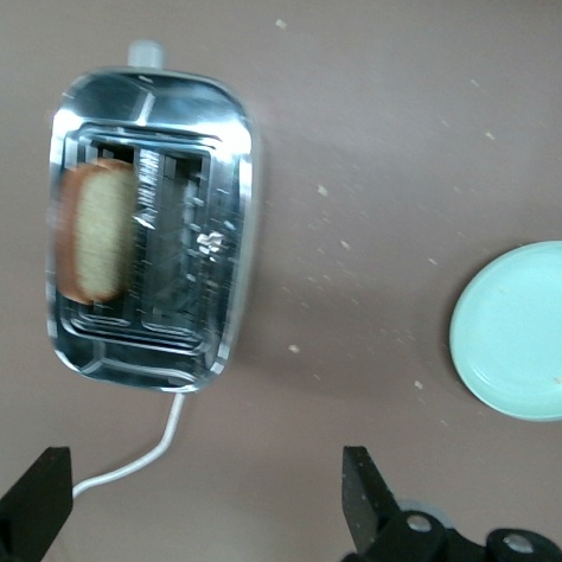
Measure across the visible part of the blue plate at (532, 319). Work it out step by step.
Actual size ~ 19.8 cm
Edges: (531, 244), (531, 419)
Size in the image = 419 - 244 = 175 px
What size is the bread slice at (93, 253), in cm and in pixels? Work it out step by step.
Actual size ~ 10.4 cm
Edges: (91, 304), (98, 161)
Size in the image = sqrt((98 - 91)**2 + (304 - 161)**2) = 143 px
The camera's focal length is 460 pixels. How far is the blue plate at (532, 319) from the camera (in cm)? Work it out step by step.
Depth = focal length * actual size / size in the image = 460 * 19.8 / 175 = 52.0 cm
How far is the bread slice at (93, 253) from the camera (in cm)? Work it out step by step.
Depth = focal length * actual size / size in the image = 460 * 10.4 / 143 = 33.5 cm
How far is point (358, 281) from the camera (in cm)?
51.9
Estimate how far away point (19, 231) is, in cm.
54.9
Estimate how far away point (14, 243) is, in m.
0.55
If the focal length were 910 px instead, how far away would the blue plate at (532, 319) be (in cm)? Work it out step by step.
Depth = focal length * actual size / size in the image = 910 * 19.8 / 175 = 103.0 cm
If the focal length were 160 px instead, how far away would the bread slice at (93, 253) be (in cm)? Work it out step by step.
Depth = focal length * actual size / size in the image = 160 * 10.4 / 143 = 11.6 cm
